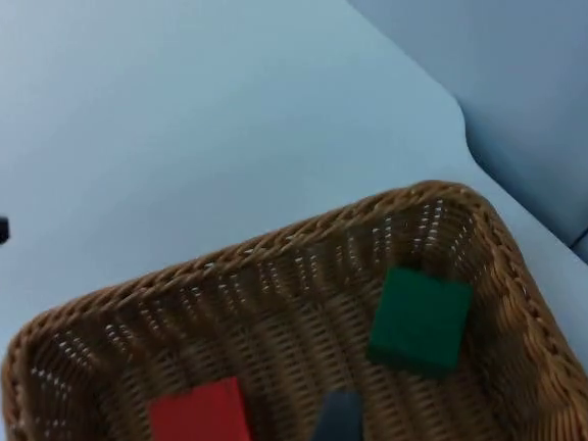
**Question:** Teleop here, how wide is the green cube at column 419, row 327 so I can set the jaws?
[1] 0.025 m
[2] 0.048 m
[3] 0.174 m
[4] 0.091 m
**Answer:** 2

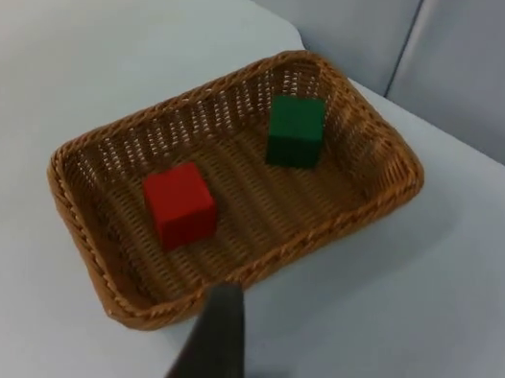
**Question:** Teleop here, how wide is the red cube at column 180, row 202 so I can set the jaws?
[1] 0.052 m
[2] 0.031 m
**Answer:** 1

